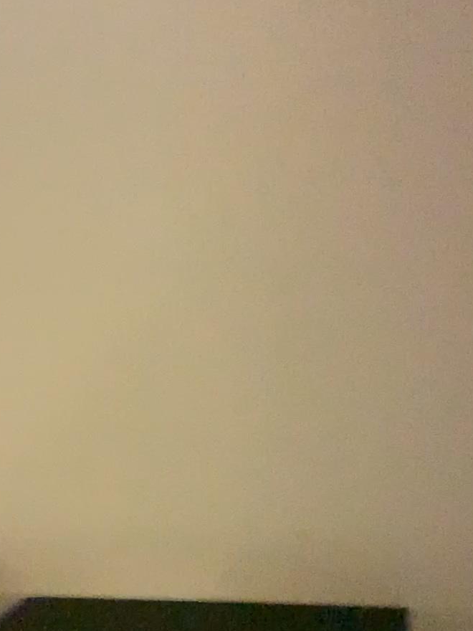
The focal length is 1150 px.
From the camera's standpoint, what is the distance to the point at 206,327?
1.21 meters

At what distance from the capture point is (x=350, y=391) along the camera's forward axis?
1.20 metres

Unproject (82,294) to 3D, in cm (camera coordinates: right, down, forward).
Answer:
(-16, -2, 122)

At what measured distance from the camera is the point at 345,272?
3.81 feet

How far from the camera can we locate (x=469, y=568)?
1240mm

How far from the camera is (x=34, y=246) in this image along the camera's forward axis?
3.99 feet

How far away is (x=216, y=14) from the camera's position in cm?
111

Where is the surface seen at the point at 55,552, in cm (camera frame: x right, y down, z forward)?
(-21, 28, 133)

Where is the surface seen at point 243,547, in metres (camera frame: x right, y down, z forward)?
(0.01, 0.26, 1.28)

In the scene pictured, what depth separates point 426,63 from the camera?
1087mm

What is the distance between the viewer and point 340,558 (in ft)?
4.14

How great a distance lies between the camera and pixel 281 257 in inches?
46.0
